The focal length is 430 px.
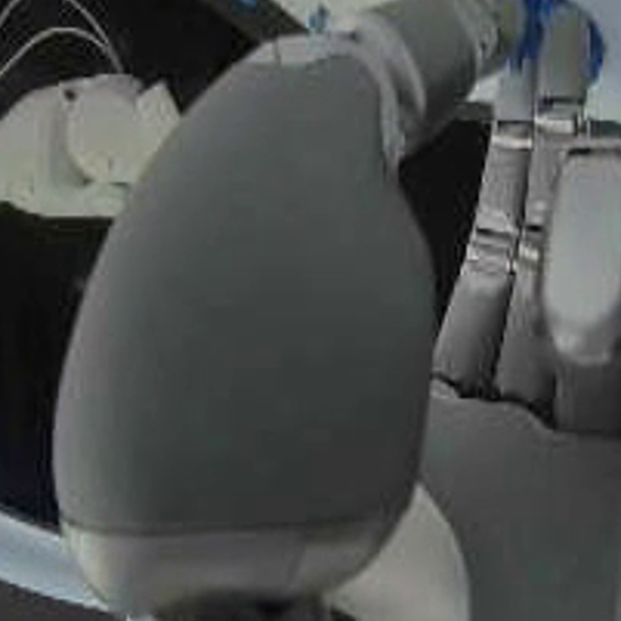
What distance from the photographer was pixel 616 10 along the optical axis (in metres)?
0.112

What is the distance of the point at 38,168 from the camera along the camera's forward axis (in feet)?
1.266

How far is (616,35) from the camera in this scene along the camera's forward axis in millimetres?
125

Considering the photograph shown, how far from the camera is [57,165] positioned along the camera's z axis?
0.388m

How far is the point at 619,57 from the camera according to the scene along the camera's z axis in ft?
0.445
